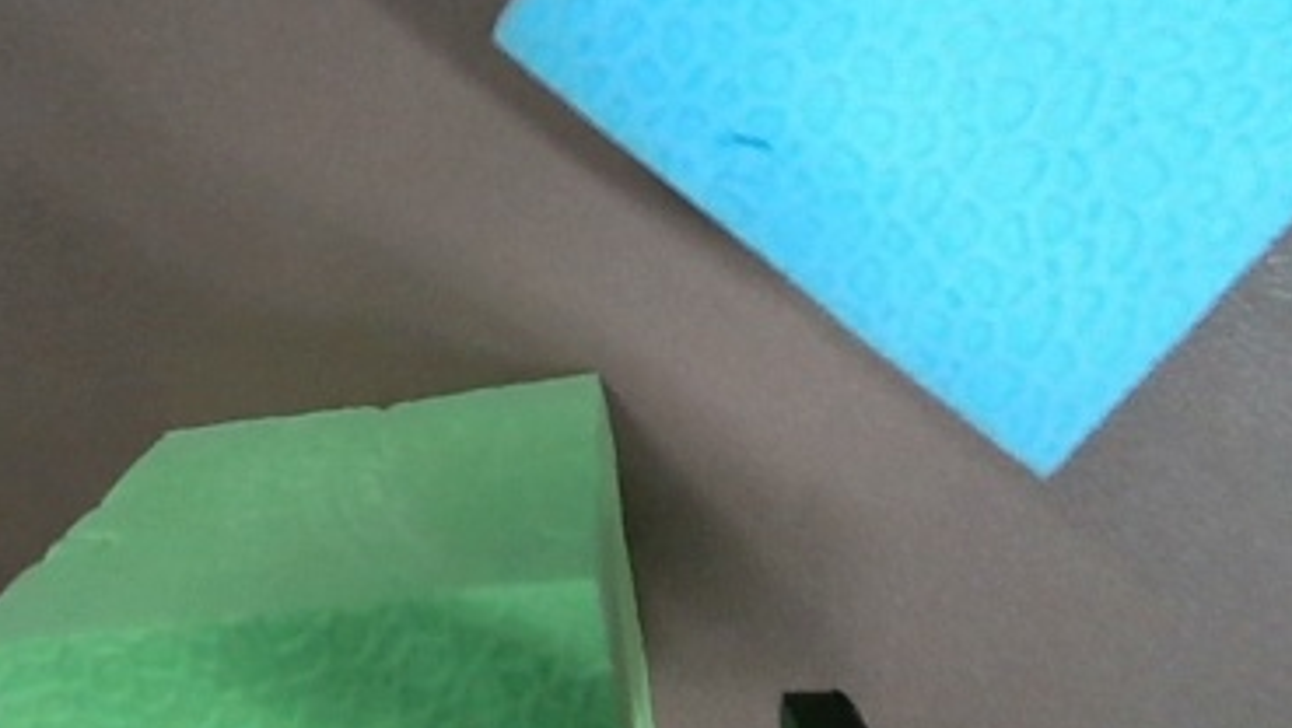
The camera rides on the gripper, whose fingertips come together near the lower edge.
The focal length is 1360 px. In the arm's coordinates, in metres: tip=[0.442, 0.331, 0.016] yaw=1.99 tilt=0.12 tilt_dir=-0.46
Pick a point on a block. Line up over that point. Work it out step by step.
Block: at (323, 568)
Spot straight below the gripper: (384, 715)
Gap right in the picture ~ 0.001 m
Gap up in the picture ~ 0.036 m
Picture right, in the arm's axes = (cos(yaw), sin(yaw)) = (cos(1.99), sin(1.99)) = (-0.407, 0.913)
Picture up, in the arm's axes = (-sin(yaw), cos(yaw)) = (-0.913, -0.407)
Move = gap right * picture right + gap up * picture up = 0.001 * (-0.407, 0.913) + 0.036 * (-0.913, -0.407) = (-0.033, -0.014) m
Target = tip + move = (0.442, 0.331) + (-0.033, -0.014) = (0.409, 0.317) m
Distance to move = sqrt((-0.033)**2 + (-0.014)**2) = 0.036 m
Lined up to begin with (within 0.02 m)? 0.036 >= 0.02, so no
